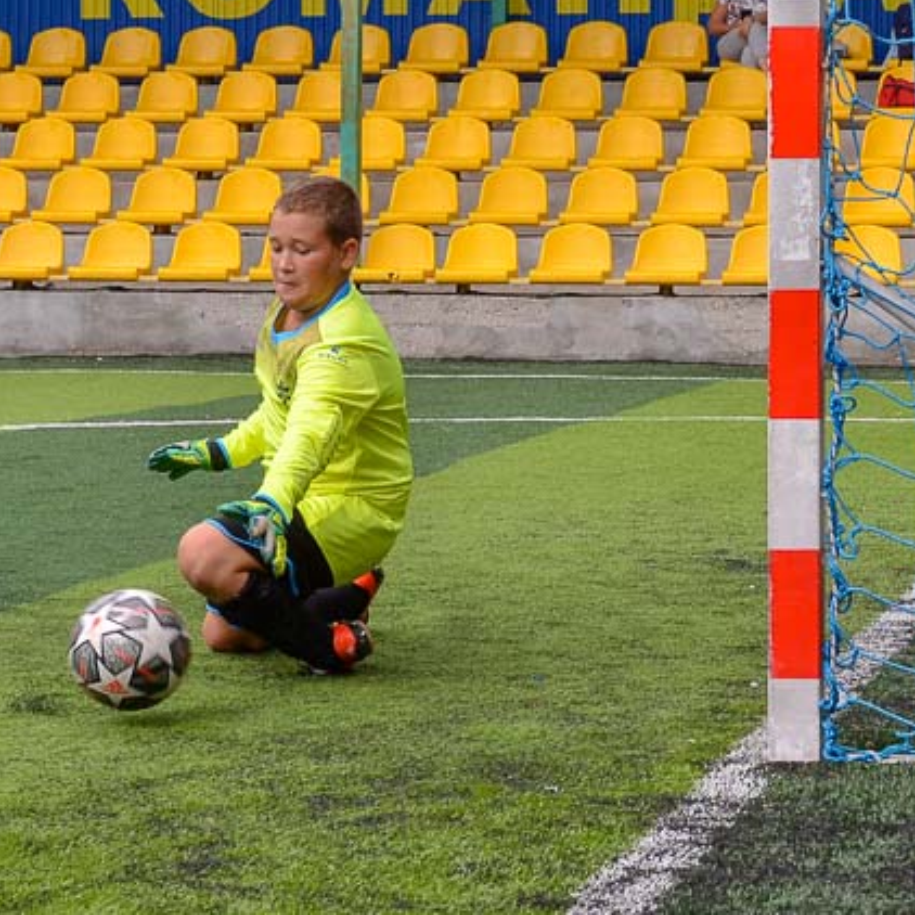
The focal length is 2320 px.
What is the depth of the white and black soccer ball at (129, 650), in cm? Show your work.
Opposite edges: (67, 652), (191, 652)
Physical span ≈ 23.1 cm
Span in pixels = 191 - 67 = 124 px
Depth = focal length · physical span / span in pixels = 2320 · 23.1 / 124 = 432.2 cm
